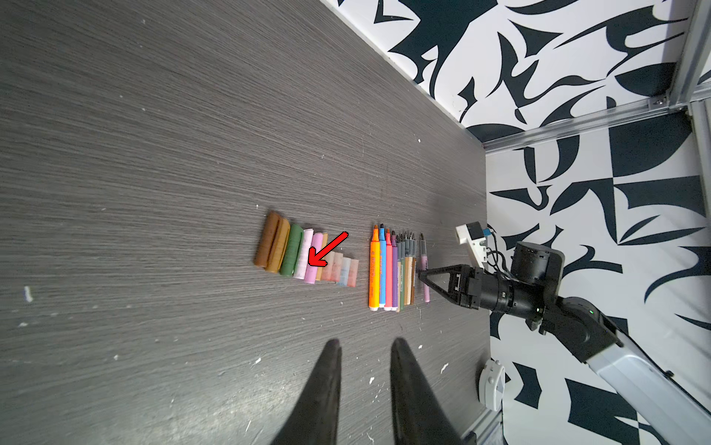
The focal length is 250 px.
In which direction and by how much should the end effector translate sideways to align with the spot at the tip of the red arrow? left: 6.2 cm
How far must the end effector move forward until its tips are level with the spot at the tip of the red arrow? 18.6 cm
